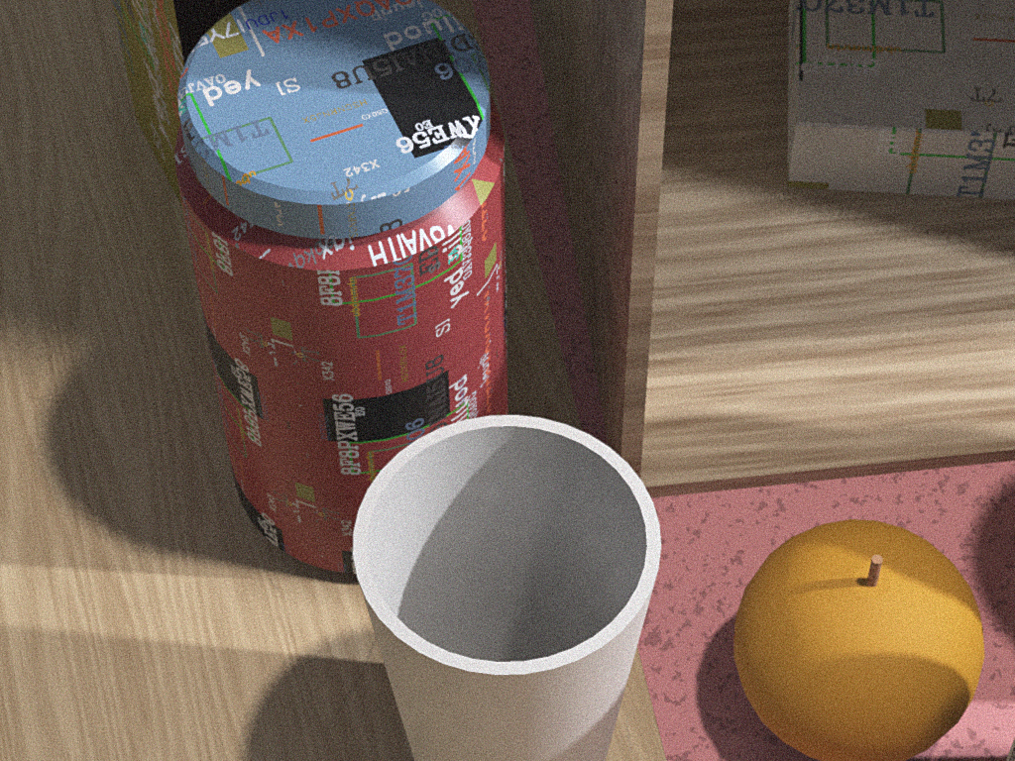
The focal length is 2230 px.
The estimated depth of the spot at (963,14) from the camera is 66.3cm.
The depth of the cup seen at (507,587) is 53.6cm.
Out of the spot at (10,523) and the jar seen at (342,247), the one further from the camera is the spot at (10,523).
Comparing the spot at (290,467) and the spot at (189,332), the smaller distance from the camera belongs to the spot at (290,467).
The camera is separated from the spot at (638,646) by 57.3cm.
